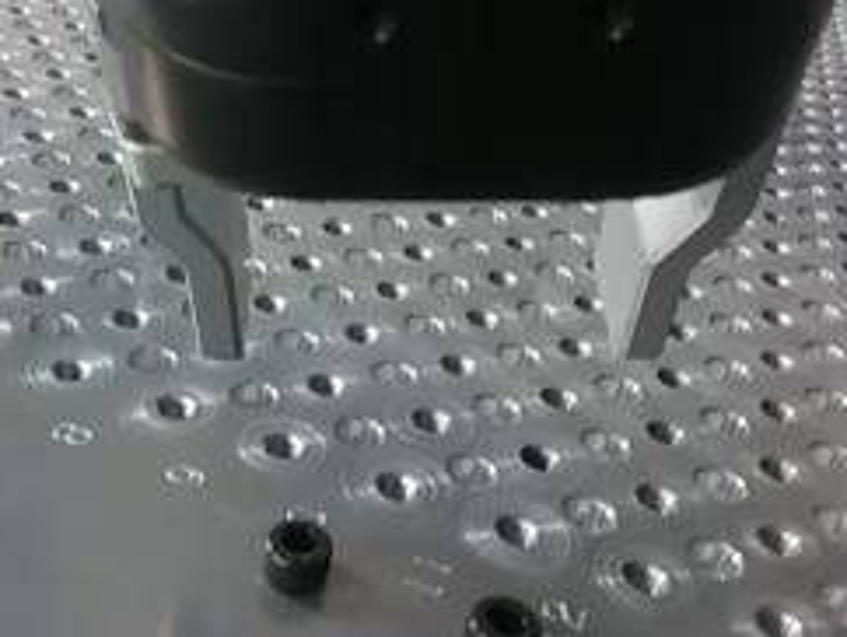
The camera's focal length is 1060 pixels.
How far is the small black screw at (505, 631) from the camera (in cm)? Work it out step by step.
Real size ≈ 1.0 cm
Edge pixels: (463, 631), (540, 631)
Size in the image = 540 - 463 = 77 px
Distance = focal length × real size / size in the image = 1060 × 1.0 / 77 = 13.8 cm
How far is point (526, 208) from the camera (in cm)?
27.3
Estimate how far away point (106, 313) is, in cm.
20.1
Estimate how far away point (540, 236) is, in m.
0.261
